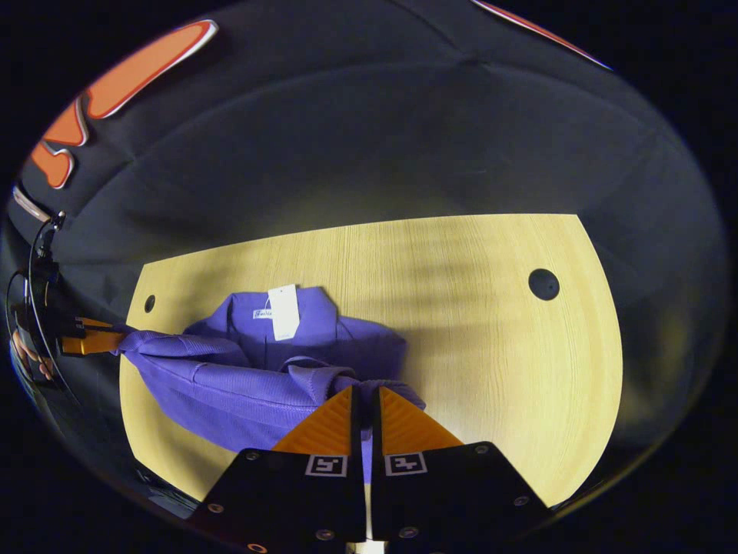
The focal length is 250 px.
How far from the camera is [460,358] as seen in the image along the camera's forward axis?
28.7 centimetres

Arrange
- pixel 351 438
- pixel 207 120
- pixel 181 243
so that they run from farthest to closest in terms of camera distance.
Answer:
pixel 181 243 → pixel 207 120 → pixel 351 438

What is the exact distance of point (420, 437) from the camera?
3.30 inches

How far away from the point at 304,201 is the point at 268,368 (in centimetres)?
28.0

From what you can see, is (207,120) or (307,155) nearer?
(207,120)

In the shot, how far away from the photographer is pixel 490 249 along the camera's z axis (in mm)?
356

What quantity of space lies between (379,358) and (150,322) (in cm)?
56.4

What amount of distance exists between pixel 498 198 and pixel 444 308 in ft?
0.66

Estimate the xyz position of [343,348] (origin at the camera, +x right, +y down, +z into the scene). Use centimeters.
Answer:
(-3.4, 10.7, 31.6)

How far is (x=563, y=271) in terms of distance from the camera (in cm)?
30.9

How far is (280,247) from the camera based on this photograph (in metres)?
0.44

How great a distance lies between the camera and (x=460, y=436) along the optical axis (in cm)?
23.1

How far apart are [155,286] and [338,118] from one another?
0.64 meters

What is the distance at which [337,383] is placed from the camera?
14.1 cm

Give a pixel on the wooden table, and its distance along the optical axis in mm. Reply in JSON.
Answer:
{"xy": [477, 308], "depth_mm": 315}

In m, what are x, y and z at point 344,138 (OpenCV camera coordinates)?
(-0.023, -0.157, 0.209)

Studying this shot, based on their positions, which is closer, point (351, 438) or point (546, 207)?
point (351, 438)

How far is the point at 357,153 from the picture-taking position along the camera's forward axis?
0.767 ft
